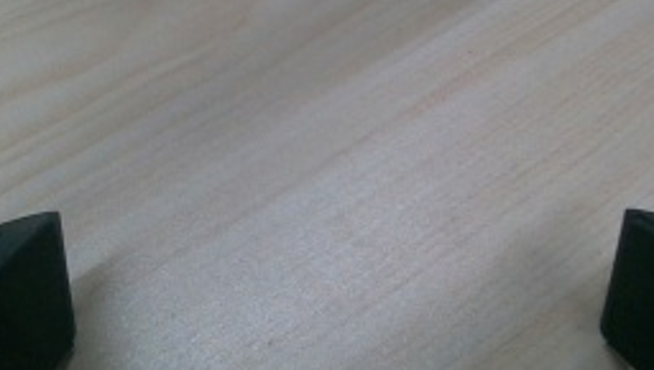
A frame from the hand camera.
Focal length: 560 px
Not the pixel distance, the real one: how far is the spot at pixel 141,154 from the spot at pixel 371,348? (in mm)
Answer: 71 mm
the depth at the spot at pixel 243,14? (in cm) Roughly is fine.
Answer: 15 cm
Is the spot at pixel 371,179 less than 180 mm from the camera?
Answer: yes
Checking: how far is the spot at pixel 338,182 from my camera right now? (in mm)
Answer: 135 mm
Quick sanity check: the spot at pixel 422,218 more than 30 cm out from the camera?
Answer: no
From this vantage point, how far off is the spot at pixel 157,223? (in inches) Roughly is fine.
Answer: 5 in
